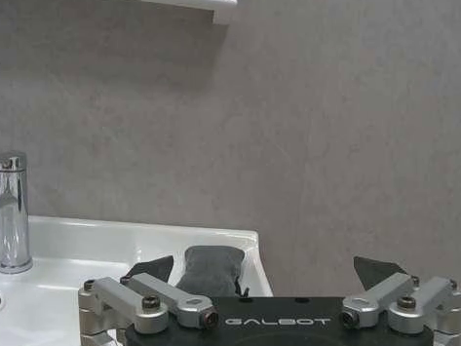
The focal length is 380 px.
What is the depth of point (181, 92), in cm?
64.5
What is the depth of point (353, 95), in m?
0.68
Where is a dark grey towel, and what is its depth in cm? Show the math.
Pixel: (212, 265)
Edge pixels: (185, 264), (239, 276)
Size in pixels = sqrt((239 - 185)^2 + (276 - 264)^2) = 55 px
True size ≈ 8.7 cm
Depth = focal length * true size / size in pixels = 380 * 8.7 / 55 = 60.1 cm
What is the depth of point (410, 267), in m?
0.76
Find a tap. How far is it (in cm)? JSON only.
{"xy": [9, 205], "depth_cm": 55.7}
